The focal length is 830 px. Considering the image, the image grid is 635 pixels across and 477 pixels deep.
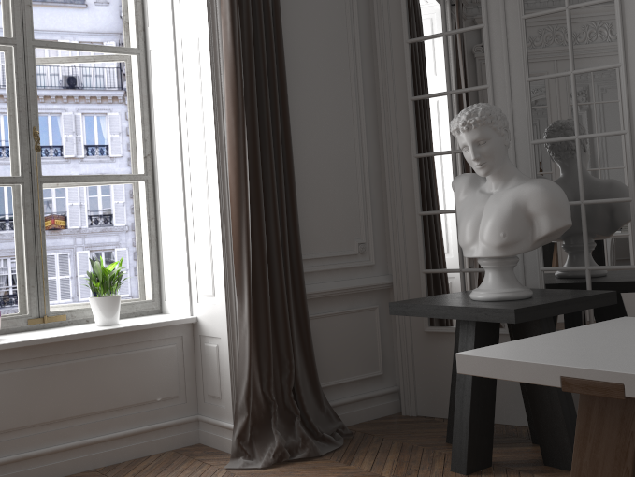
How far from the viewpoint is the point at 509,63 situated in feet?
14.5

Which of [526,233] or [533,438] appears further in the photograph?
[533,438]

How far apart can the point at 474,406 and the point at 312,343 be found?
101 centimetres

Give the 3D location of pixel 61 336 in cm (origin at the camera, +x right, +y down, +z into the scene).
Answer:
(-125, 48, 403)

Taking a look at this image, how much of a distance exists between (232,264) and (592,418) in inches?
94.1

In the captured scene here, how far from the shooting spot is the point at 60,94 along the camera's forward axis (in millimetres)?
7279

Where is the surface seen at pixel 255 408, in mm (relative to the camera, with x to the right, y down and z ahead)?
(-313, 854, 4208)

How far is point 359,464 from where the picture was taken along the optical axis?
400 cm

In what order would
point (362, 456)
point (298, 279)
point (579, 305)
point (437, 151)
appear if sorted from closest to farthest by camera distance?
point (579, 305) → point (362, 456) → point (298, 279) → point (437, 151)

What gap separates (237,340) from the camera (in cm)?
429

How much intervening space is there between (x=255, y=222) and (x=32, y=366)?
130 centimetres

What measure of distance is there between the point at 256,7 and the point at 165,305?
1759mm

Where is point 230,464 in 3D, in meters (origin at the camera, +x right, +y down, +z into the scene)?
(-0.43, 1.10, 4.08)

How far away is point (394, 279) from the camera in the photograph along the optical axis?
4.89 meters

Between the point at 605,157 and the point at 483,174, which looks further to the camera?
the point at 605,157

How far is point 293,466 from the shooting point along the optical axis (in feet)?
13.2

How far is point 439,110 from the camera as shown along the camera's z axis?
15.4ft

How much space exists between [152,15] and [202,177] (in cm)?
106

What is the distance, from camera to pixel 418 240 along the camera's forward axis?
479cm

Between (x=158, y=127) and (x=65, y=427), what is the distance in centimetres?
172

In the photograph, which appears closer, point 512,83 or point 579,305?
point 579,305

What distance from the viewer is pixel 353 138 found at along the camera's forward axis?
4.86m

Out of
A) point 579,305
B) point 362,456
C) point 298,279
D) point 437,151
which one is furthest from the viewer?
point 437,151
